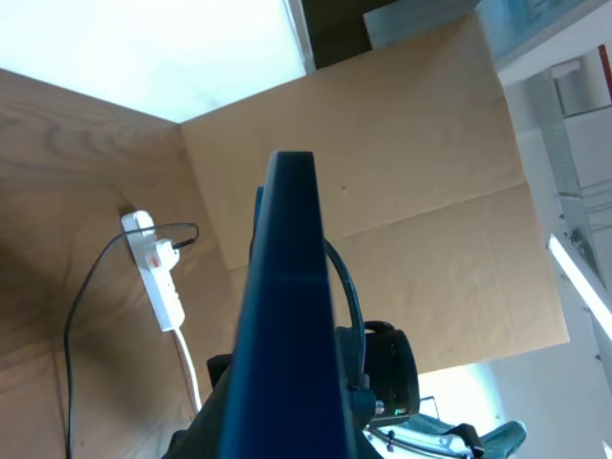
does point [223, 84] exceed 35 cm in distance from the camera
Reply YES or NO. YES.
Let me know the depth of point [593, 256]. 321 cm.
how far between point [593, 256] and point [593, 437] 176 cm.
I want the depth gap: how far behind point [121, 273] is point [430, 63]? 36 cm.
